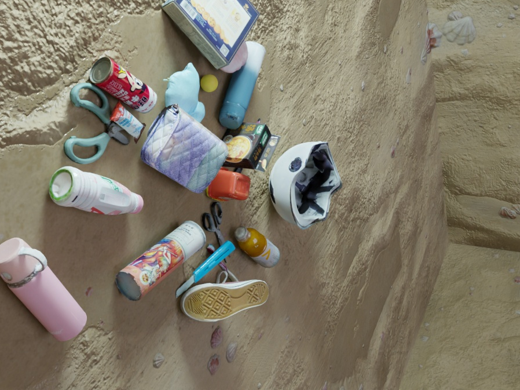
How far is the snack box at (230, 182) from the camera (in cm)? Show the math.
Edge pixels: (206, 190), (249, 190)
Real size across the view ≈ 10.5 cm
Size in pixels = 249 - 206 = 43 px
Focal length ≈ 530 px
Distance from the camera = focal length * real size / size in pixels = 530 * 10.5 / 43 = 129.4 cm
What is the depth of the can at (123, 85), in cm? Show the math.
Edge pixels: (92, 64), (154, 106)
Real size across the view ≈ 13.9 cm
Size in pixels = sqrt((154 - 92)^2 + (106 - 64)^2) = 75 px
Distance from the camera = focal length * real size / size in pixels = 530 * 13.9 / 75 = 98.2 cm
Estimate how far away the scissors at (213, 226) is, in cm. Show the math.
Edge pixels: (214, 201), (219, 245)
Real size across the view ≈ 11.2 cm
Size in pixels = sqrt((219 - 214)^2 + (245 - 201)^2) = 44 px
Distance from the camera = focal length * real size / size in pixels = 530 * 11.2 / 44 = 134.9 cm
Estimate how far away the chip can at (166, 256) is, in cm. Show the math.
Edge pixels: (120, 292), (200, 227)
Real size across the view ≈ 21.7 cm
Size in pixels = sqrt((200 - 120)^2 + (292 - 227)^2) = 103 px
Distance from the camera = focal length * real size / size in pixels = 530 * 21.7 / 103 = 111.7 cm
